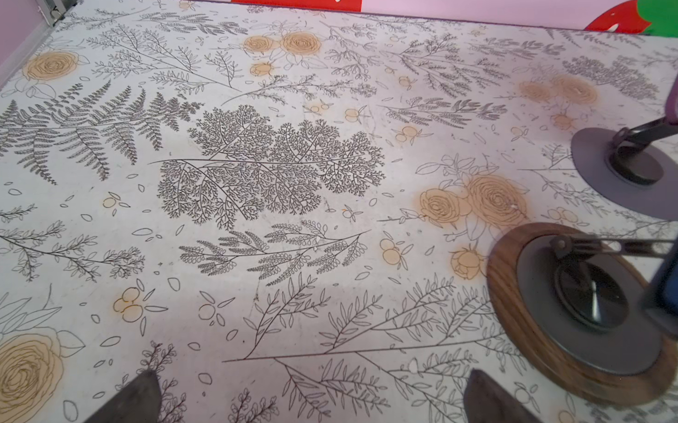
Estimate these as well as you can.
| distance between the surface at (56, 356) and the surface at (168, 208) (centimeters) | 8.6 |
| real distance the surface at (150, 195) to the surface at (280, 168) (centimeters) | 8.4 |
| Euclidean distance the surface at (598, 3) to the surface at (677, 261) (centimeters) | 42.8 |
